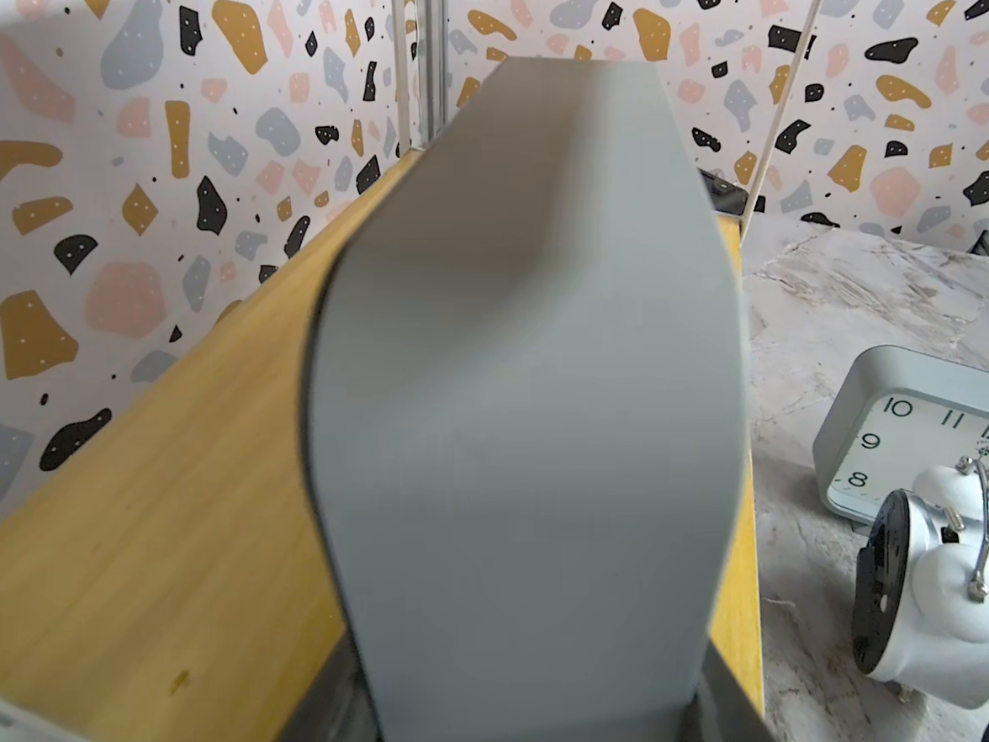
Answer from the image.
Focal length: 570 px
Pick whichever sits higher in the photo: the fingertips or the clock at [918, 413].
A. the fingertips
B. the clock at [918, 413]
B.
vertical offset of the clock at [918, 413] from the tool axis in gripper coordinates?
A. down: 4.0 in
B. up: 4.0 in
A.
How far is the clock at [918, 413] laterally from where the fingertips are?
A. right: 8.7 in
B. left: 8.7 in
A.
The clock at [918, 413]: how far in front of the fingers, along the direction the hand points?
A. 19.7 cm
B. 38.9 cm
A.
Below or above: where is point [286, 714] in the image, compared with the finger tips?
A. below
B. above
A.
